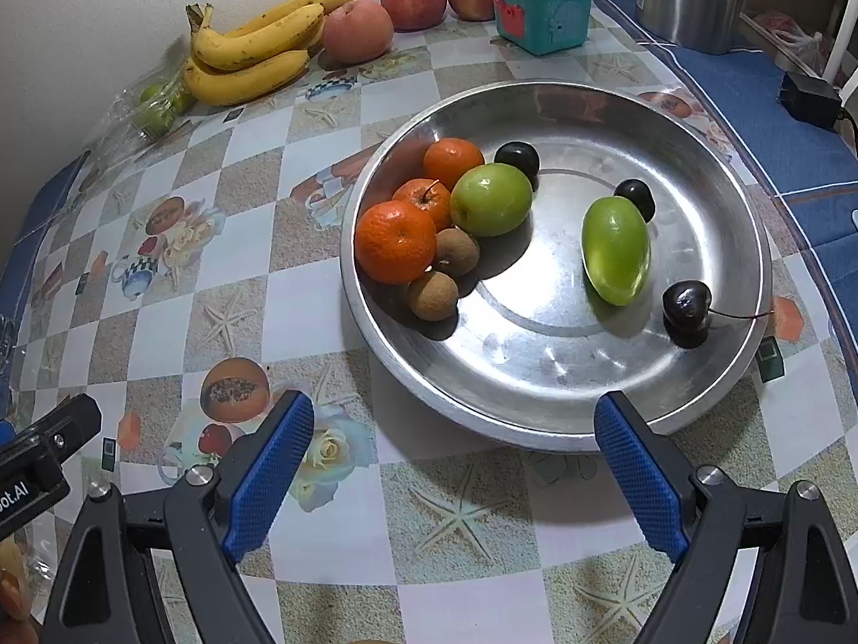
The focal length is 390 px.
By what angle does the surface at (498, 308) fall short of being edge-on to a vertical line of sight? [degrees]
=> ~90 degrees.
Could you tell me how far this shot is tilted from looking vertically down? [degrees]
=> ~25 degrees.
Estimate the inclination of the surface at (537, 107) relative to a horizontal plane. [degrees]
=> ~53 degrees.
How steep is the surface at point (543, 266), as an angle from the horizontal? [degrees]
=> ~1 degree.
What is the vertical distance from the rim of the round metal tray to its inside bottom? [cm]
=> ~3 cm.
